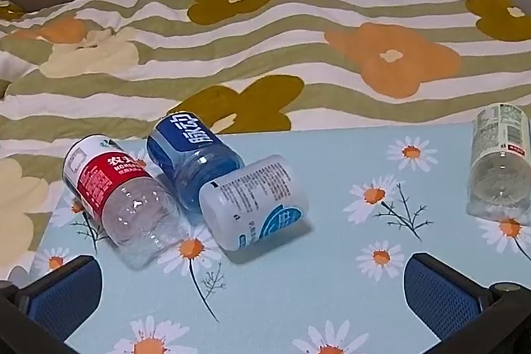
Q1. At which pixel can you see the daisy-print table, and how far away, in metres? Don't guess: give None if it isn't shown.
A1. column 326, row 302, 0.340 metres

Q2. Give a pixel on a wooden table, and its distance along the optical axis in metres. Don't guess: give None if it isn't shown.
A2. None

Q3. Give the pixel coordinates of a striped flower quilt. Don't guess: give None if it isn't shown.
A3. column 262, row 42

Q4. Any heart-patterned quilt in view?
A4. No.

Q5. Point to the red-label bottle. Don't guess: give None if it isn't shown.
A5. column 119, row 197

